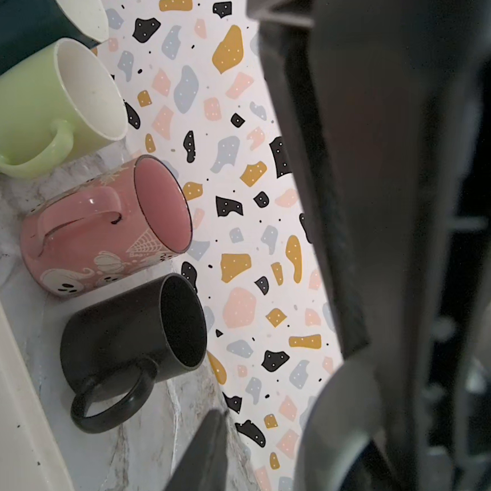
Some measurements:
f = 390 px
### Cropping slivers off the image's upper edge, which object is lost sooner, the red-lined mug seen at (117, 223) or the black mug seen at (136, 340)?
the red-lined mug

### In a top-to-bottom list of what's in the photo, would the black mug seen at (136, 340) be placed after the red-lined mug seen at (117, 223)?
yes

